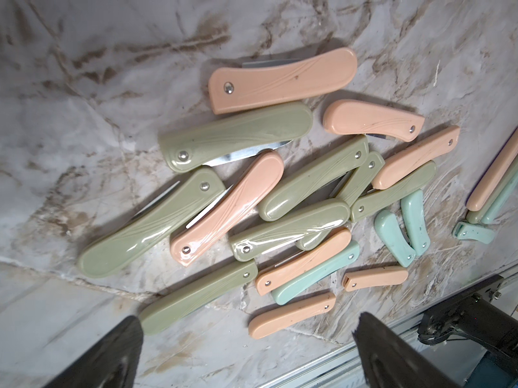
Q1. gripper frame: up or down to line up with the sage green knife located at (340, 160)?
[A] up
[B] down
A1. [A]

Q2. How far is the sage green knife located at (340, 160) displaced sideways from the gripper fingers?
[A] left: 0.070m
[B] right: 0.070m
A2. [B]

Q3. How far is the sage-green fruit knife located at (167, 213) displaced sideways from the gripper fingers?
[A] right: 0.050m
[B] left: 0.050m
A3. [B]

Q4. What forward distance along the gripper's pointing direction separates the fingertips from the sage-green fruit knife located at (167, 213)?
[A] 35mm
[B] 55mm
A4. [B]

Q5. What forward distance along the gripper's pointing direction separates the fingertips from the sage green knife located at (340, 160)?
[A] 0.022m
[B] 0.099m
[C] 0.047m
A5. [B]

